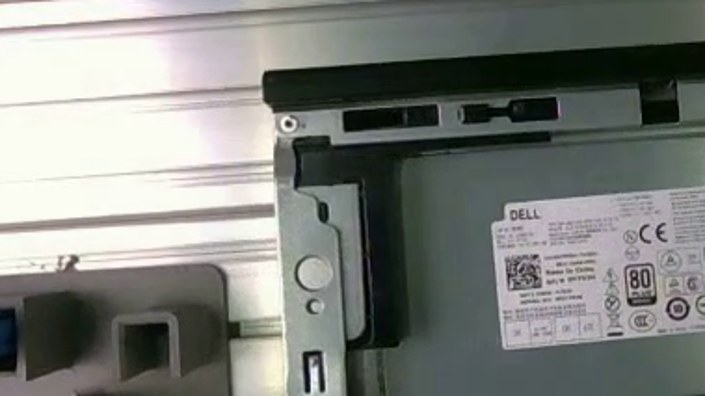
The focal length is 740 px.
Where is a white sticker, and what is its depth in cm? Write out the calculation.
Position in the image: (612, 266)
Endpoints: (620, 193), (633, 338)
Span in pixels = sqrt((633 - 620)^2 + (338 - 193)^2) = 146 px
Real span: about 4.2 cm
Distance from the camera = focal length * real span / span in pixels = 740 * 4.2 / 146 = 21.3 cm
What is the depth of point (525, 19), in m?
0.380
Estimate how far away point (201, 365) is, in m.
0.364
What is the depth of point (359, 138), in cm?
20.6
